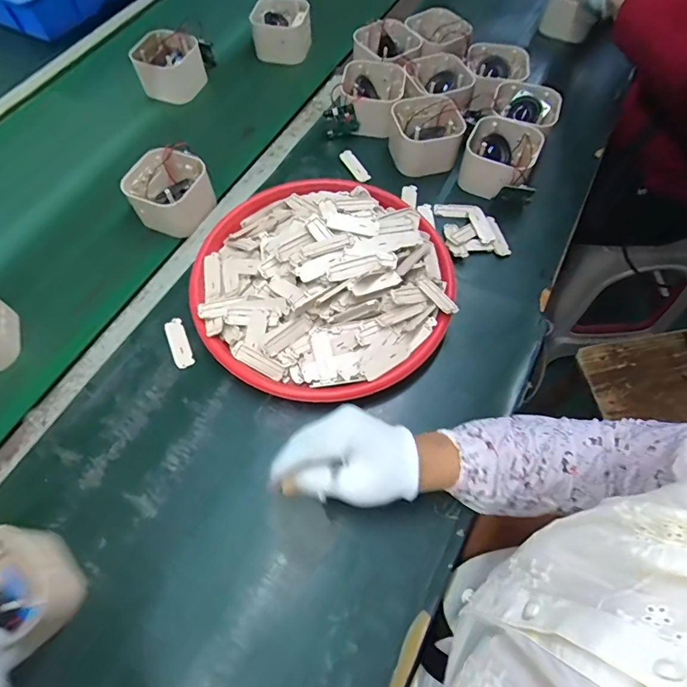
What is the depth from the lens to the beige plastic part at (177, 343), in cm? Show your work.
Edges: (171, 320), (187, 368)
Actual size parallel to the image plane: about 5.6 cm
Apparent size = sqrt((187 - 171)^2 + (368 - 320)^2) = 51 px
Focal length: about 440 px
Depth = focal length * actual size / apparent size = 440 * 5.6 / 51 = 48.3 cm
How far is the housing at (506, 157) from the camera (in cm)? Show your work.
Edges: (511, 120), (488, 199)
Actual size parallel to the image plane: about 11.2 cm
Apparent size = sqrt((511 - 488)^2 + (199 - 120)^2) = 82 px
Depth = focal length * actual size / apparent size = 440 * 11.2 / 82 = 60.1 cm
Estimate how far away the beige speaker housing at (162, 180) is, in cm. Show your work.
Edges: (137, 161), (204, 219)
Actual size parallel to the image plane: about 11.5 cm
Apparent size = sqrt((204 - 137)^2 + (219 - 161)^2) = 89 px
Depth = focal length * actual size / apparent size = 440 * 11.5 / 89 = 56.9 cm
